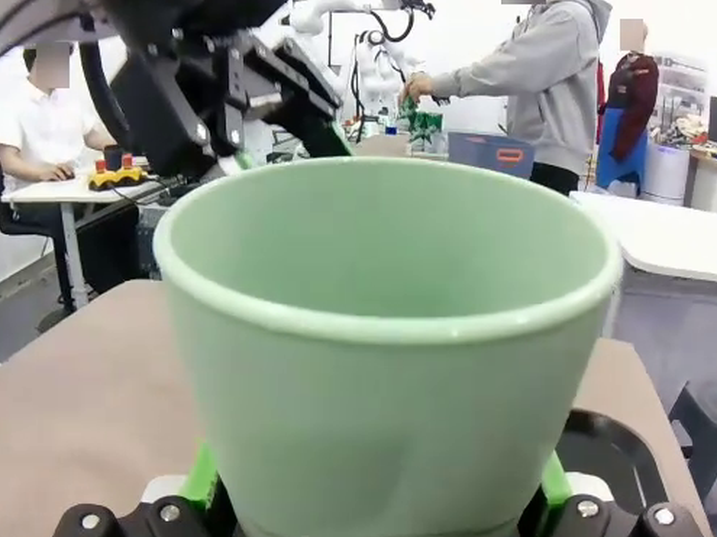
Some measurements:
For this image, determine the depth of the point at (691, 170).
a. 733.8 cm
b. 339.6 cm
b
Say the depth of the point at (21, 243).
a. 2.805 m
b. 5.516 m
a
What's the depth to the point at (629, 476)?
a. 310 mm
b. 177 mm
a
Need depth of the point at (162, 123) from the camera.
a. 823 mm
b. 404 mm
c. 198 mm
c
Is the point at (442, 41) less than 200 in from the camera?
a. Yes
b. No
a
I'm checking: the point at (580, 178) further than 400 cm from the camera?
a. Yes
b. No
b
